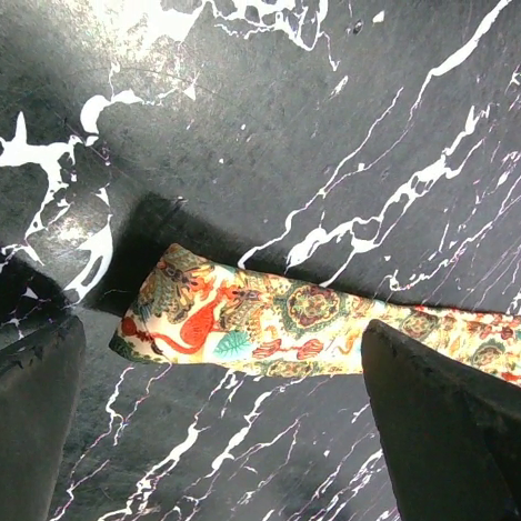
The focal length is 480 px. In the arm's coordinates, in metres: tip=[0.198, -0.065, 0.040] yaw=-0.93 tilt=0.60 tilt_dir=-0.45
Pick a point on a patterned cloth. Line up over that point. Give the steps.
Patterned cloth: pixel (256, 322)
Going straight down, the gripper lands at: (207, 312)
Error right in the image ~ 0.020 m
Error up in the image ~ -0.014 m
Image right, in the arm's axes = (cos(yaw), sin(yaw)) = (cos(-0.93), sin(-0.93)) = (0.598, -0.802)
Image up, in the arm's axes = (-sin(yaw), cos(yaw)) = (0.802, 0.598)
Move = error right * image right + error up * image up = 0.020 * (0.598, -0.802) + (-0.014) * (0.802, 0.598) = (0.001, -0.024) m
New position = tip + move = (0.198, -0.065) + (0.001, -0.024) = (0.199, -0.089) m
Distance to move = sqrt(0.001**2 + (-0.024)**2) = 0.024 m
Already lined up (within 0.02 m)? 0.024 >= 0.02, so no
